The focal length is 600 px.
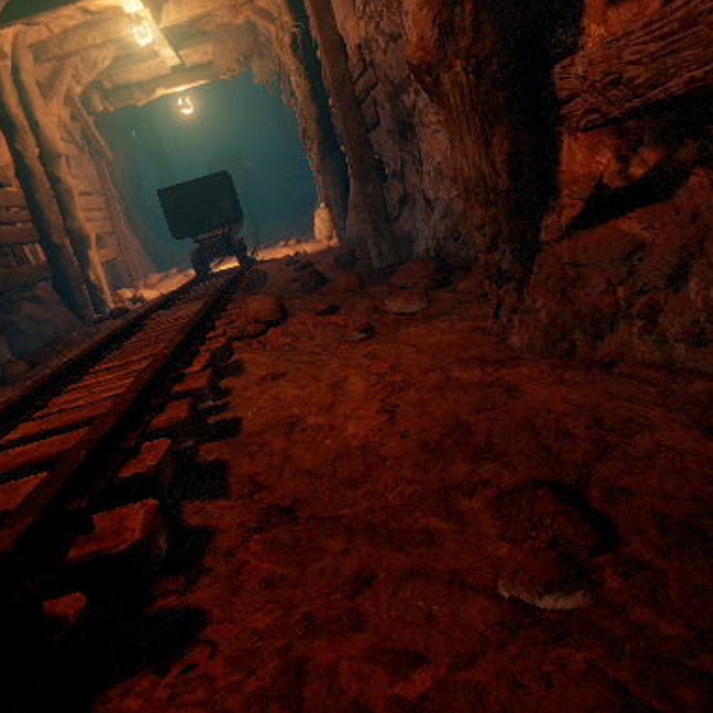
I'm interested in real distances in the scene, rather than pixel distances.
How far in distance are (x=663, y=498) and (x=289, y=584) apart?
32.8 inches

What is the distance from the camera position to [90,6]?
8408 mm

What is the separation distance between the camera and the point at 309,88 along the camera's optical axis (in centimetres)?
789

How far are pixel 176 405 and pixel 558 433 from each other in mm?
1250

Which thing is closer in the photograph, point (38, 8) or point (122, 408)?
point (122, 408)

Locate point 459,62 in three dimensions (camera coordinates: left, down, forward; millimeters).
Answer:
(-377, -1094, 2187)

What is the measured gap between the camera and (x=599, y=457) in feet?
5.21

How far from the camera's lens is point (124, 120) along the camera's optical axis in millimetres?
15423

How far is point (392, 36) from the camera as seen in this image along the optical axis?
5.04m

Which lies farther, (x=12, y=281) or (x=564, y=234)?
(x=12, y=281)

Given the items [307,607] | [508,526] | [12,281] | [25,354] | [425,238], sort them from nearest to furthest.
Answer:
[307,607] < [508,526] < [425,238] < [12,281] < [25,354]

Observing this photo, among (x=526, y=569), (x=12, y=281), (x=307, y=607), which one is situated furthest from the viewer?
(x=12, y=281)

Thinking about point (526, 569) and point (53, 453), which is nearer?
point (526, 569)

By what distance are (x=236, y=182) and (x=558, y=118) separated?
15186mm

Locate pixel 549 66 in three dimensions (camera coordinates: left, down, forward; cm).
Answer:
(-72, -110, 227)

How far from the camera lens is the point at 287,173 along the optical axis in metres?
19.6

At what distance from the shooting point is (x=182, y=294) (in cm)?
697

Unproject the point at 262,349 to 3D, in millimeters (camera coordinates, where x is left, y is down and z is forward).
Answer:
(562, -50, 3499)

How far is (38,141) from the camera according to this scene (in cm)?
863

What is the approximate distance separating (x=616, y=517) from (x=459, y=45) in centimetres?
169

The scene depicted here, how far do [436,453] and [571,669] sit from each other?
36.4 inches

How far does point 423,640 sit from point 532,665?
177 millimetres

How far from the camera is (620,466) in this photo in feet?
4.97
